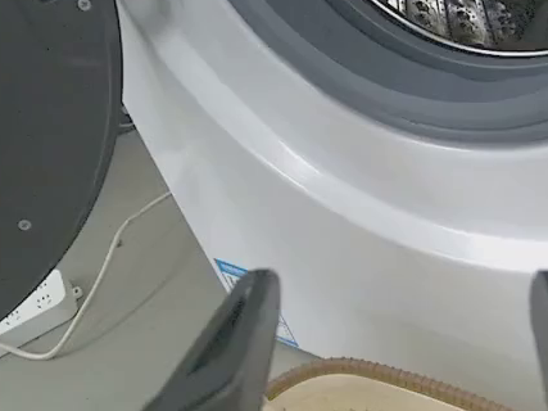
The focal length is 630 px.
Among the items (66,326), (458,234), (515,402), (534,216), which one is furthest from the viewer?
(66,326)

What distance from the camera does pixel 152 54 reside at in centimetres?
48.5

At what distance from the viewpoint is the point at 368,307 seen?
0.502 m

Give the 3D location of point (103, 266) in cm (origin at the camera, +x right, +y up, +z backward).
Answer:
(-25.3, -9.2, -99.8)

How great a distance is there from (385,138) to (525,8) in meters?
0.317

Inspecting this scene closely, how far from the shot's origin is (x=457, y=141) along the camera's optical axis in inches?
14.20

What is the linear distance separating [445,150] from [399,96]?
4.2cm

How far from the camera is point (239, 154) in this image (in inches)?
19.21

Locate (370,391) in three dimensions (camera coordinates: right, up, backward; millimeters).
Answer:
(70, -138, -458)

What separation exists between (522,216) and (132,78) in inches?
12.73

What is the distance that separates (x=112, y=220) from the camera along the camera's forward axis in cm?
109.9

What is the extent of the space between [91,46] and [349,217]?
0.657ft

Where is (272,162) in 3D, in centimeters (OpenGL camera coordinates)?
(-0.1, 3.2, -47.2)

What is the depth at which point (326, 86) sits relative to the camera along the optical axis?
1.351 ft

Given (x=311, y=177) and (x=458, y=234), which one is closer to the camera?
(x=458, y=234)

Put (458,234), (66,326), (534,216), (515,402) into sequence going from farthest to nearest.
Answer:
1. (66,326)
2. (515,402)
3. (458,234)
4. (534,216)

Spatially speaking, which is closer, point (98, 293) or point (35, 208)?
point (35, 208)

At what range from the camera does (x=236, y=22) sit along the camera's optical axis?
43.2 centimetres

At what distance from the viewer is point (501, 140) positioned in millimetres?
339

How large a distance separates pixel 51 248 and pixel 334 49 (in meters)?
0.253

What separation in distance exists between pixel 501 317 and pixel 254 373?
1.144 feet

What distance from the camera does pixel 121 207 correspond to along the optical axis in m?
1.128
